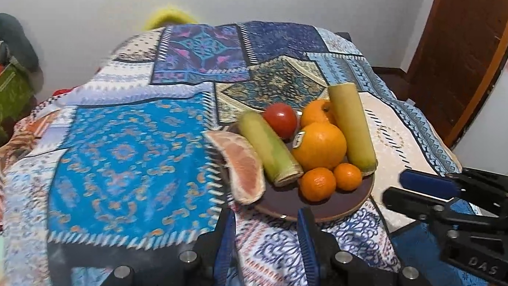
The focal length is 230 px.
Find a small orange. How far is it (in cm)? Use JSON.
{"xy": [318, 184], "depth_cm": 21.8}
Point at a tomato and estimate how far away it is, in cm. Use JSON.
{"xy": [281, 116], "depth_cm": 28.6}
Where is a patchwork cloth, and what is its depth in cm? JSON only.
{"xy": [119, 182], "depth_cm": 21.9}
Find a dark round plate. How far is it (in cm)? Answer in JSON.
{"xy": [281, 202], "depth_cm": 22.9}
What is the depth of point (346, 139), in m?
0.25
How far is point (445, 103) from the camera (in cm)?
146.7
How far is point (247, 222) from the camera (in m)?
0.22
